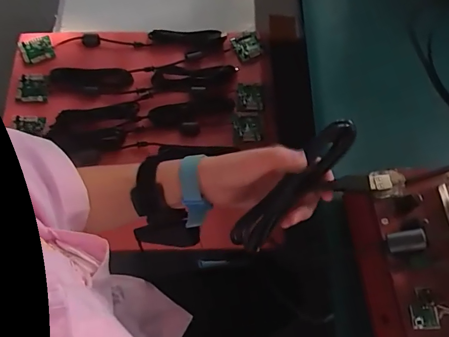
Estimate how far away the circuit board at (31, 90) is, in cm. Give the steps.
Edge pixels: (16, 88), (47, 88)
Real size ~ 5.8 cm
Size in pixels = 47 - 16 = 31 px
Focal length ~ 400 px
Distance from the camera = focal length * real size / size in pixels = 400 * 5.8 / 31 = 74.8 cm
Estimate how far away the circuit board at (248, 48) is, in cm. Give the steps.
Edge pixels: (234, 51), (259, 40)
Real size ~ 5.3 cm
Size in pixels = sqrt((259 - 234)**2 + (51 - 40)**2) = 27 px
Distance from the camera = focal length * real size / size in pixels = 400 * 5.3 / 27 = 78.5 cm
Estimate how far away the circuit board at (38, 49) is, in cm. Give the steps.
Edge pixels: (21, 55), (53, 46)
Real size ~ 6.4 cm
Size in pixels = sqrt((53 - 21)**2 + (55 - 46)**2) = 33 px
Distance from the camera = focal length * real size / size in pixels = 400 * 6.4 / 33 = 77.6 cm
